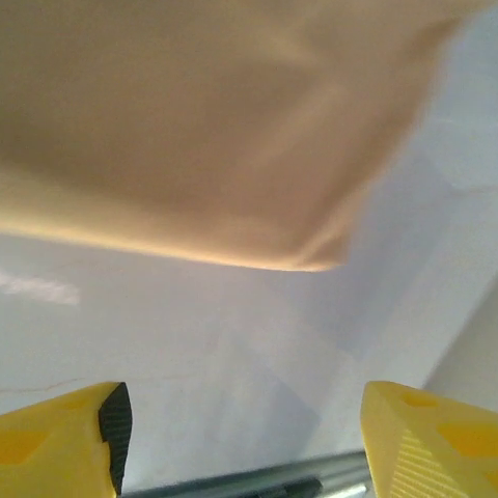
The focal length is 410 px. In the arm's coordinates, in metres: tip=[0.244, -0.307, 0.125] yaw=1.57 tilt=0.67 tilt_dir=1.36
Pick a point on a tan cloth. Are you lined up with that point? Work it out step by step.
Tan cloth: at (210, 130)
Spot straight below the gripper: (82, 225)
Offset right in the picture ≈ 0.063 m
Offset up in the picture ≈ 0.025 m
Picture right, in the arm's axes = (cos(yaw), sin(yaw)) = (cos(1.57), sin(1.57)) = (0.001, 1.000)
Picture up, in the arm's axes = (-sin(yaw), cos(yaw)) = (-1.000, 0.001)
Move = offset right · picture right + offset up · picture up = 0.063 · (0.001, 1.000) + 0.025 · (-1.000, 0.001) = (-0.025, 0.063) m
Goal = tip + move = (0.244, -0.307) + (-0.025, 0.063) = (0.219, -0.244) m
Length of the move = √((-0.025)² + 0.063²) = 0.068 m
Lined up (within 0.02 m)? 0.068 ≥ 0.02, so no
